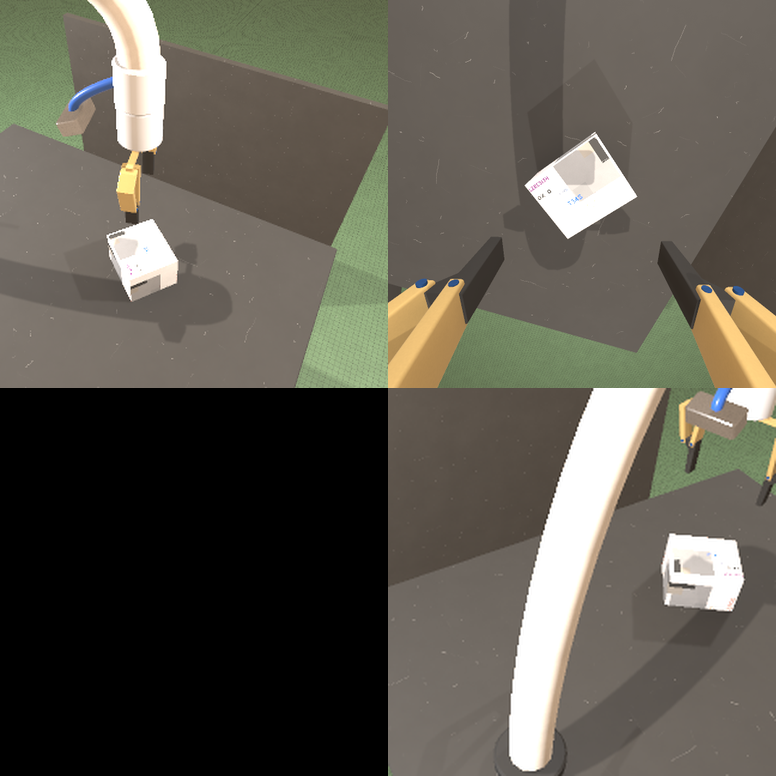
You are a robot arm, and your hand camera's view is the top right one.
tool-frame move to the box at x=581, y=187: 0 inches to the left, then 0 inches up, then 5 inches forward.
